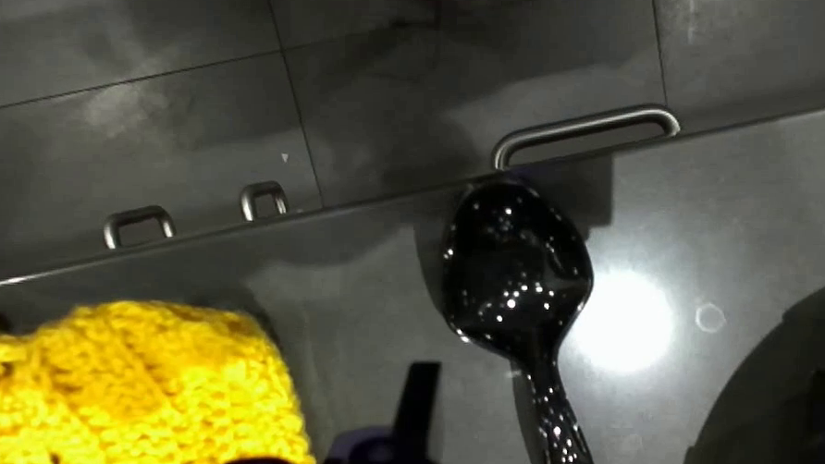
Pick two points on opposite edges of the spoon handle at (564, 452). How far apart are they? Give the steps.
True size: about 1.8 cm
Edges: (542, 460), (586, 446)
Apparent size = sqrt((586 - 542)^2 + (460 - 446)^2) = 46 px
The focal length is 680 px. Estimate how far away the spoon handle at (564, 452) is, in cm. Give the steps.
Depth = focal length * true size / apparent size = 680 * 1.8 / 46 = 26.6 cm
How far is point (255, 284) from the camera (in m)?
0.259
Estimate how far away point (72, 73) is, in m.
1.027
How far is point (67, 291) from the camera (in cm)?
25.3
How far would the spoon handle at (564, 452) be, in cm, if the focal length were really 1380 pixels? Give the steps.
Depth = focal length * true size / apparent size = 1380 * 1.8 / 46 = 54.0 cm
